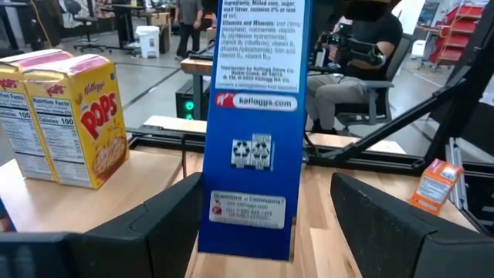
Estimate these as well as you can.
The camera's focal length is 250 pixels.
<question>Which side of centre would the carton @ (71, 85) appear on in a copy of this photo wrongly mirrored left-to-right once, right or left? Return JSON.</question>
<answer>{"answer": "right"}</answer>
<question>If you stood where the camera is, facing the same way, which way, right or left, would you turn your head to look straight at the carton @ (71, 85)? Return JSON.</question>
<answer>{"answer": "left"}</answer>
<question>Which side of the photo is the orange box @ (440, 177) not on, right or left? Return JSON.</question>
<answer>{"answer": "left"}</answer>
